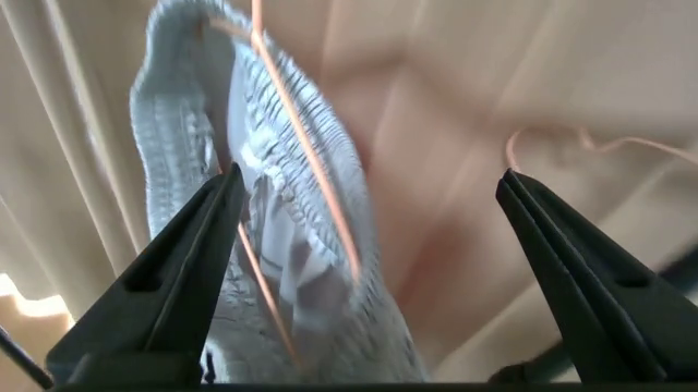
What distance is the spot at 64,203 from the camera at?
Around 20.1 inches.

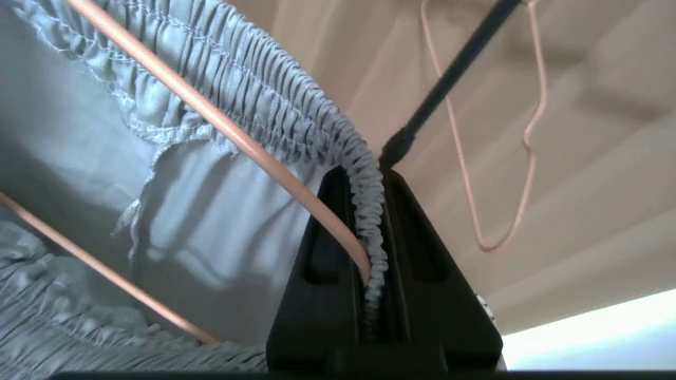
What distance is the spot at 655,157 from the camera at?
Around 24.0 inches.

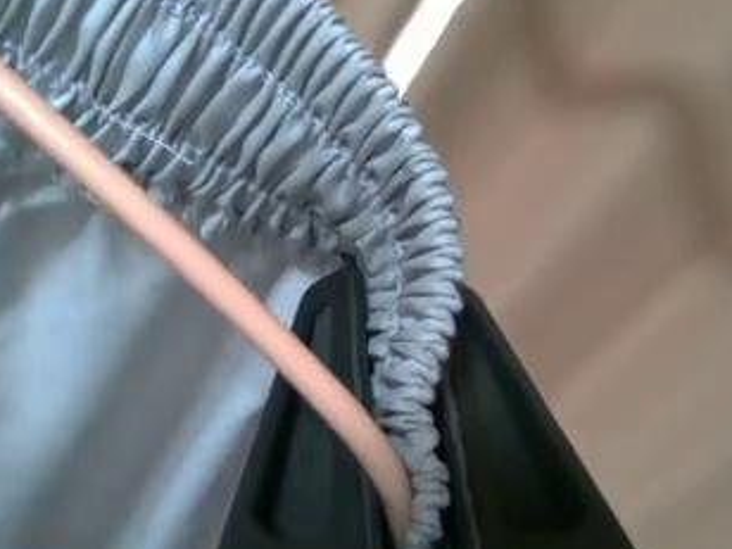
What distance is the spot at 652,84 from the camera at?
Around 20.5 inches.

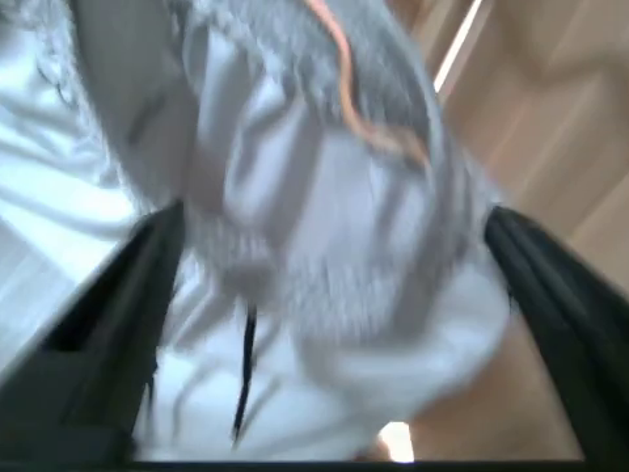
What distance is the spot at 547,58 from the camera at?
Around 20.0 inches.

